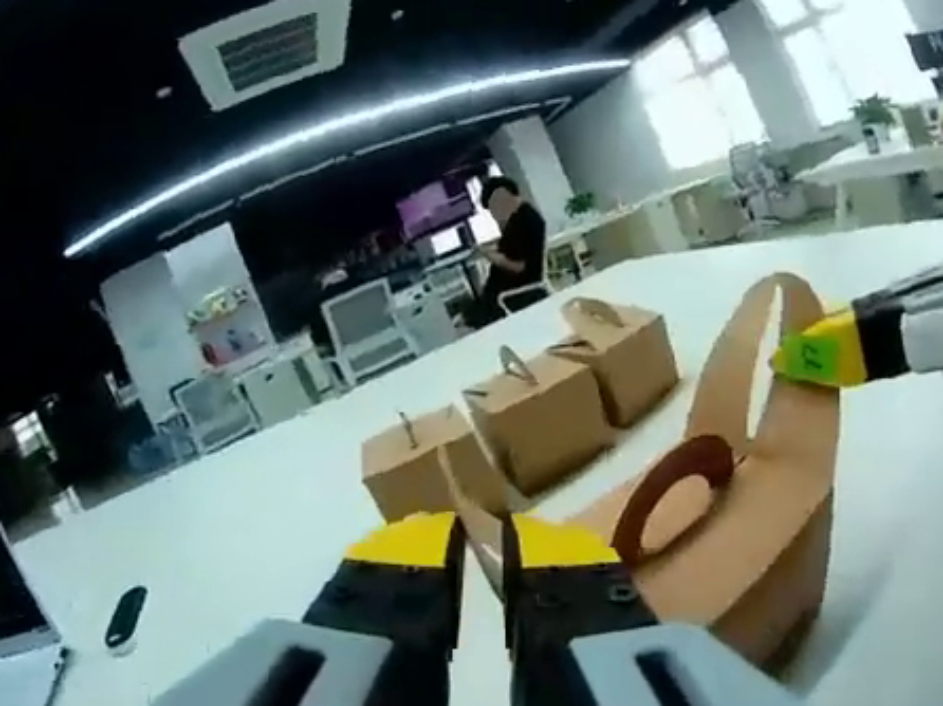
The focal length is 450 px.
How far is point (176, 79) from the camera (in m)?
1.883
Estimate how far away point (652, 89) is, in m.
4.657
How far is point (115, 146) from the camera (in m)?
2.089
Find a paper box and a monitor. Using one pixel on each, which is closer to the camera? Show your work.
Paper box: pixel (402, 457), depth ≈ 33.7 cm
Monitor: pixel (440, 203), depth ≈ 325.9 cm
Comparison: 33.7 < 325.9
Closer to the camera: paper box
